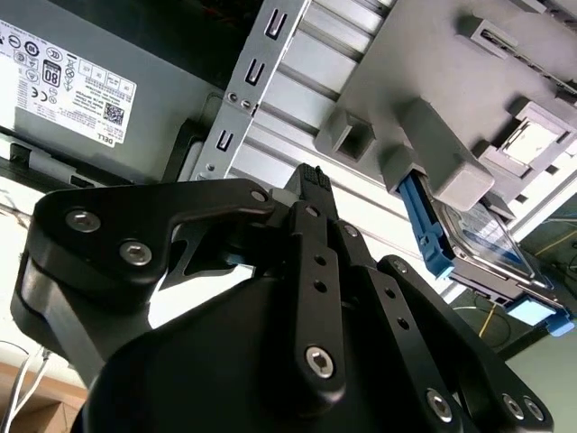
How far is pixel x=82, y=358 away from the disk at x=481, y=236? (Unit: cm) Answer: 28.7 centimetres
Which sits closer to the camera, pixel x=295, y=161 or the grey fixture at x=424, y=81, in this frame? Answer: the grey fixture at x=424, y=81
Nearer to camera: pixel x=97, y=69, or the disk at x=481, y=236? Answer: pixel x=97, y=69
Need depth of pixel x=554, y=149 from the camera. (Unit: cm) Answer: 34.0 centimetres
Tell me the distance from the viewpoint to pixel x=41, y=290. (Unit: cm) Answer: 7.4 centimetres
Camera distance of pixel x=82, y=358? (Unit: cm) Answer: 6.8 centimetres
Range to pixel x=522, y=397? (Unit: cm) Answer: 8.3 centimetres
